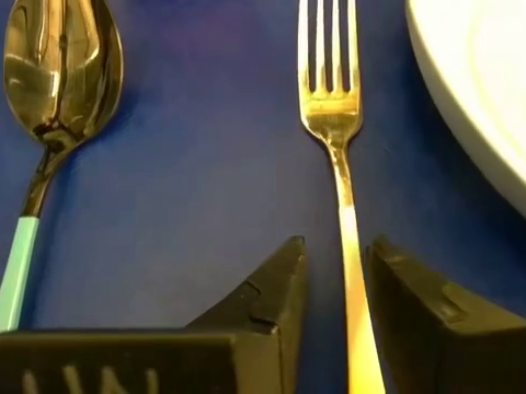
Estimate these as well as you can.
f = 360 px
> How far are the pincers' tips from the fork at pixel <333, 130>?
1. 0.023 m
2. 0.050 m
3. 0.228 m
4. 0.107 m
2
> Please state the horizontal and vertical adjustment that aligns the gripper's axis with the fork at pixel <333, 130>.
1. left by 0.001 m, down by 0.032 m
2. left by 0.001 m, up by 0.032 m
2
